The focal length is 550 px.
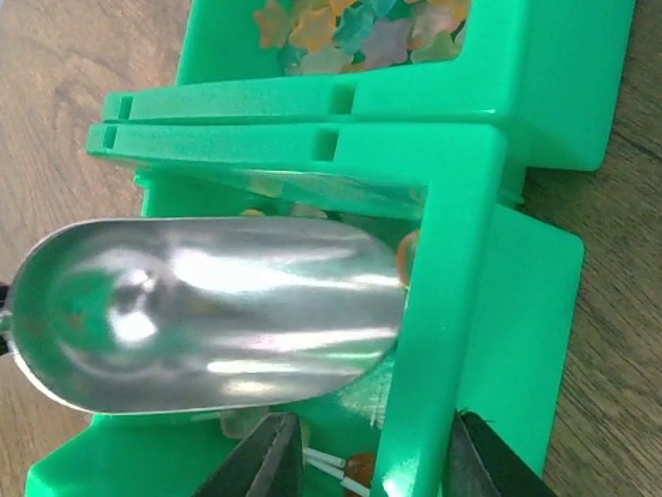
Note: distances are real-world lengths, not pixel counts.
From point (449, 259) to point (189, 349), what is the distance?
86 millimetres

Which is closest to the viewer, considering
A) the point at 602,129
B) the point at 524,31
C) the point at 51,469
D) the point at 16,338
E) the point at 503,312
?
the point at 524,31

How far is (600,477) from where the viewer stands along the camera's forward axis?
137 millimetres

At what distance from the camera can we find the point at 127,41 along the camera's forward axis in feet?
1.164

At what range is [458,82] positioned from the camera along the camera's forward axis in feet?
0.286

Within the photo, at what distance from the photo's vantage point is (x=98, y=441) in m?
0.203

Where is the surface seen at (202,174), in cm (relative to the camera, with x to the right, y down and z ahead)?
(-4.1, -2.4, 17.7)

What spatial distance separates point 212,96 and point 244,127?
19 mm

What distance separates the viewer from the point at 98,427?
212 millimetres

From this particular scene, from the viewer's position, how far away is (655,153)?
0.450 feet

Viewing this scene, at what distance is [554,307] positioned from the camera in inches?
5.19

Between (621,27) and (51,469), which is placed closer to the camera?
(621,27)

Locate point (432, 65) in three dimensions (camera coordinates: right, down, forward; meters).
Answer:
(0.017, -0.031, 0.091)

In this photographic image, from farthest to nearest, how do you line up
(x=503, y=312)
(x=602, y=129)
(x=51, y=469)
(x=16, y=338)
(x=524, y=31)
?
1. (x=51, y=469)
2. (x=16, y=338)
3. (x=602, y=129)
4. (x=503, y=312)
5. (x=524, y=31)

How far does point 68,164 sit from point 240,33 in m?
0.225

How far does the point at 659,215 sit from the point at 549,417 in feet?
0.195

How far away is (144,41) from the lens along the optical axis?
1.114 feet

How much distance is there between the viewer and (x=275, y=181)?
139mm

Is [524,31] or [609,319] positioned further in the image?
[609,319]

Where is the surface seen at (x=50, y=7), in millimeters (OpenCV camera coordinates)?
(-231, -198, 462)

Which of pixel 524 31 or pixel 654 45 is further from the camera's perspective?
pixel 654 45

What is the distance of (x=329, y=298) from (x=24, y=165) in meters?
0.408

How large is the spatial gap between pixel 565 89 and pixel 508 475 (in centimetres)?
7.9
